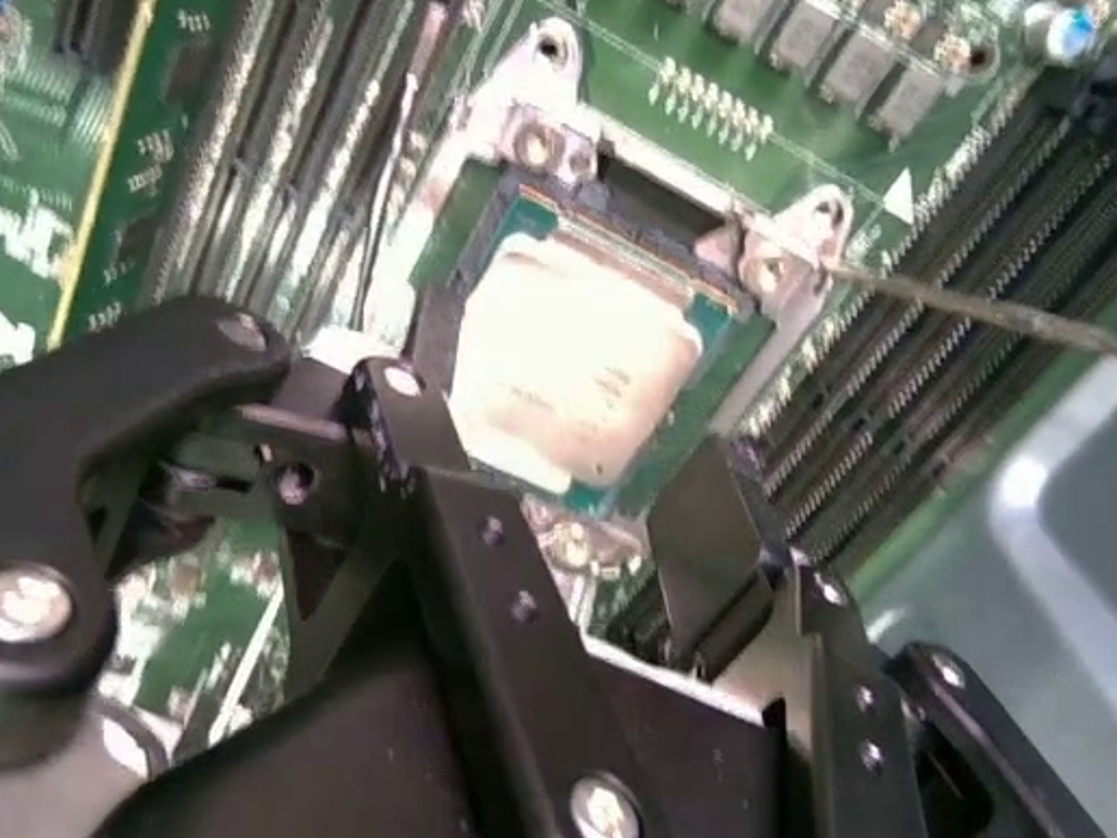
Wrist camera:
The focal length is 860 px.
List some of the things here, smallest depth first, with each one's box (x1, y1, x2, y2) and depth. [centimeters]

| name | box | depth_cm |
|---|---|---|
| cylindrical capacitor | [1024, 2, 1098, 67] | 13.0 |
| black memory slot | [760, 104, 1067, 466] | 14.4 |
| black memory slot | [777, 141, 1111, 526] | 15.4 |

